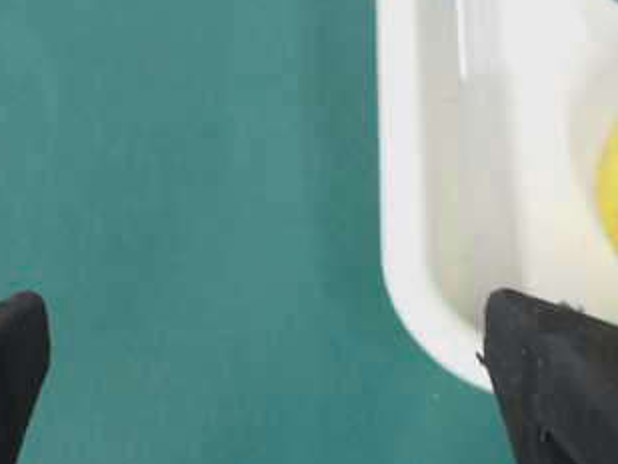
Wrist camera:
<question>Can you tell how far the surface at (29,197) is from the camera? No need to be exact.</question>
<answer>around 0.31 meters</answer>
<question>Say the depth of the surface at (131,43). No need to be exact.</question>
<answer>around 0.33 meters</answer>
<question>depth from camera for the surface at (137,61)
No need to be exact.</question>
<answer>around 0.33 meters</answer>
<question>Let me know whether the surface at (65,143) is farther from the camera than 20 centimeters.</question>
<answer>yes</answer>
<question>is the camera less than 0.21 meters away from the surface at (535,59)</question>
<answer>no</answer>
